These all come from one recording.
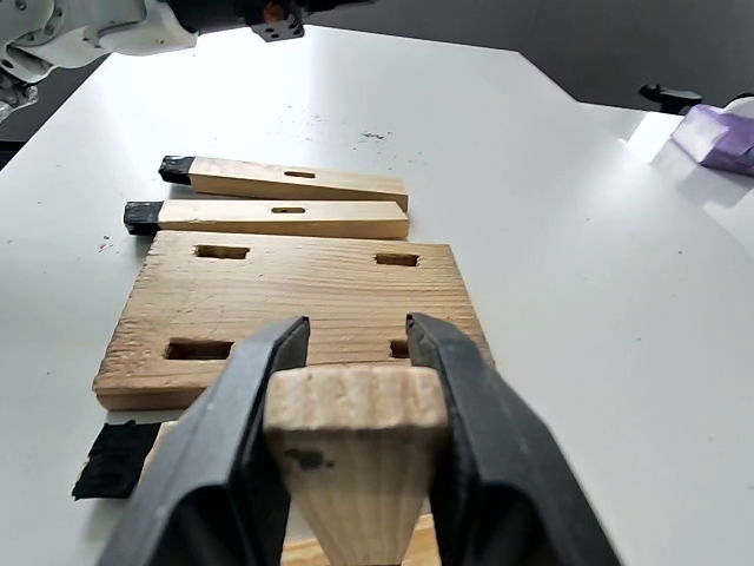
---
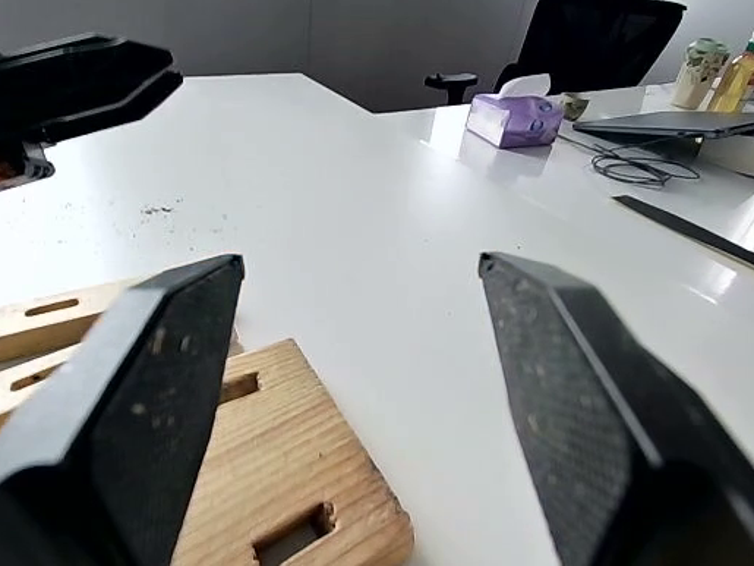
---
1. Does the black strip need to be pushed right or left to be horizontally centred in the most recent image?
left
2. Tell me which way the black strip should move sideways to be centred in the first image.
right
